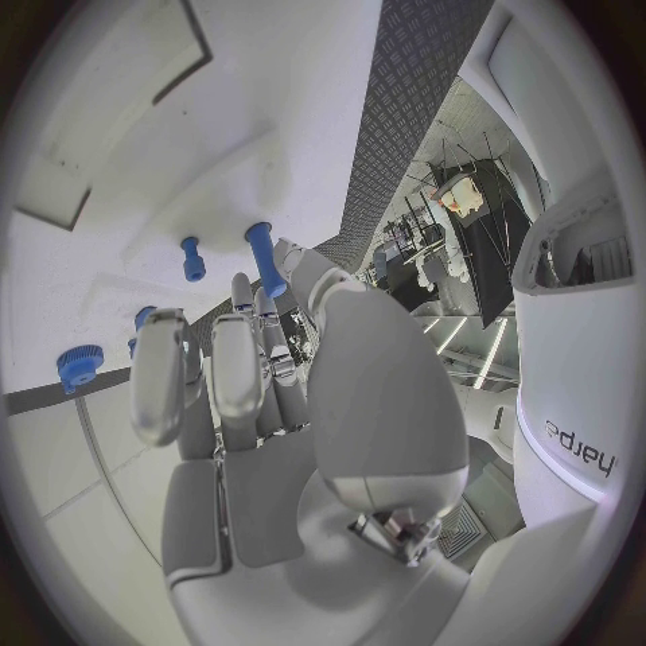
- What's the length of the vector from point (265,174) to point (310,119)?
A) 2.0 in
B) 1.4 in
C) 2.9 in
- B
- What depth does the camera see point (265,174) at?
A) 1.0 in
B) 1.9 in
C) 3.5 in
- C
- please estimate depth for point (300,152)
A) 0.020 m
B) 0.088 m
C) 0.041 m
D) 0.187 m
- B
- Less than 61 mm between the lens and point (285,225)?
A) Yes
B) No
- B
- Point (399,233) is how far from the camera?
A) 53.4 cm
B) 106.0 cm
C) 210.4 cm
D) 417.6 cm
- C
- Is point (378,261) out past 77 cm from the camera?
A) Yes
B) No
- A
